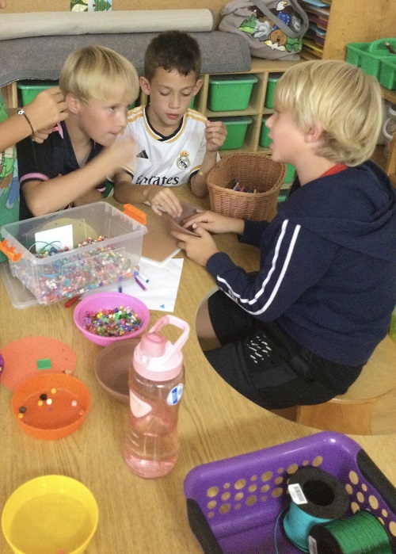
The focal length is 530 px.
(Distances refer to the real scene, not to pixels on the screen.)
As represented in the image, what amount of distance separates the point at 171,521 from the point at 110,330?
43 centimetres

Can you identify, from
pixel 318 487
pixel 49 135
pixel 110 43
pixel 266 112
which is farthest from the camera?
pixel 266 112

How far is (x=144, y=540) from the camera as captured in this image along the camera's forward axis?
726 mm

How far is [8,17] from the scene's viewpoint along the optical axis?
2.46m

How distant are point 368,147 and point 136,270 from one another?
60 cm

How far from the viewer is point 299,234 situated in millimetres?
1115

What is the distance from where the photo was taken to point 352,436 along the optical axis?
0.92 metres

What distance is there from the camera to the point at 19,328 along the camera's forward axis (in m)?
1.08

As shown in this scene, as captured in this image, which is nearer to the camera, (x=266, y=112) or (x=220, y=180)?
(x=220, y=180)

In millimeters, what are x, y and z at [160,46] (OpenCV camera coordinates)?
(-131, -805, 1845)

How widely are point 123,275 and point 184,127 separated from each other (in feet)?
2.92

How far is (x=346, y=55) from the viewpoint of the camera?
118 inches

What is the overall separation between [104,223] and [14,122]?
1.14 feet

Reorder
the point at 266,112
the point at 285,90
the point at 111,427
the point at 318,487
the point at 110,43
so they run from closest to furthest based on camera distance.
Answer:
the point at 318,487, the point at 111,427, the point at 285,90, the point at 110,43, the point at 266,112

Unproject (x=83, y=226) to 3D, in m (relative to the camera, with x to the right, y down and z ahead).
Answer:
(-0.28, -0.13, 1.31)

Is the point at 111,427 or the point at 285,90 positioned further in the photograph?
the point at 285,90

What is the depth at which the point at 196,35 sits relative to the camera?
276cm

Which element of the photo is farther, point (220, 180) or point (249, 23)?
point (249, 23)

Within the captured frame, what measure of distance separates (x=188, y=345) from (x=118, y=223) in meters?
0.44

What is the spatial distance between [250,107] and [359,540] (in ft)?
9.12

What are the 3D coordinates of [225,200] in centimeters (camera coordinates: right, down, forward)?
(8, -22, 153)

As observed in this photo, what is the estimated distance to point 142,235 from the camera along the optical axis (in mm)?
1341

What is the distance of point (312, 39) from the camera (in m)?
3.08
